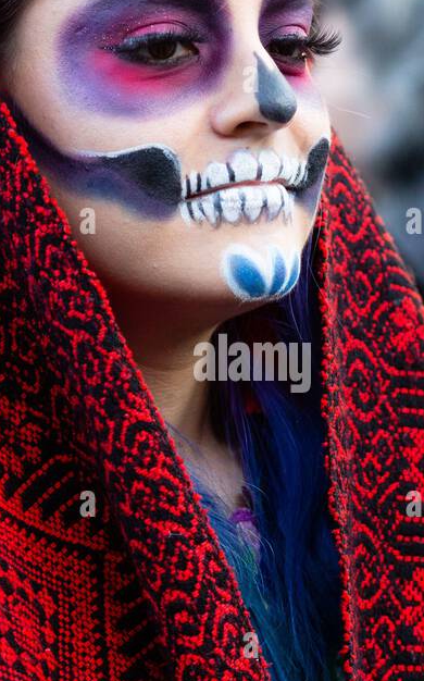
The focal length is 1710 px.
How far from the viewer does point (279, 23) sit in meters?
1.67

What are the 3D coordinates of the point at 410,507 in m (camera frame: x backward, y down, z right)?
(-1.77, 0.17, 0.21)

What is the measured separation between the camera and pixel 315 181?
1687 millimetres

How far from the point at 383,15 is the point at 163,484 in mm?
2795

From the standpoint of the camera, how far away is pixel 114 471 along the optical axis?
153cm

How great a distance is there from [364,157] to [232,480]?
251cm

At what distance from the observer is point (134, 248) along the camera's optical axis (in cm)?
158

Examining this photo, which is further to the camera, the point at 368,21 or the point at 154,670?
the point at 368,21

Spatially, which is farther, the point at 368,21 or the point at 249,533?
the point at 368,21

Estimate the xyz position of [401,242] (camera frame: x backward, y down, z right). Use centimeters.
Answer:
(-392, -23, 43)

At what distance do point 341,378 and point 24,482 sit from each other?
1.29 feet

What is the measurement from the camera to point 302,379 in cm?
185

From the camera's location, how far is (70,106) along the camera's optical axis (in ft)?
5.16

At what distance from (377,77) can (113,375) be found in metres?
2.77

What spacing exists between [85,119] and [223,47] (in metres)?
0.15

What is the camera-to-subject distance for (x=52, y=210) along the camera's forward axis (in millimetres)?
1523

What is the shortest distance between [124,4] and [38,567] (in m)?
0.52

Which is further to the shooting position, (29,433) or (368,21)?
(368,21)

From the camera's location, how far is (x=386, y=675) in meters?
1.70

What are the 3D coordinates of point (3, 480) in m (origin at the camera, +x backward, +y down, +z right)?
(-1.55, 0.13, -0.19)

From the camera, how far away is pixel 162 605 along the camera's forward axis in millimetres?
1529
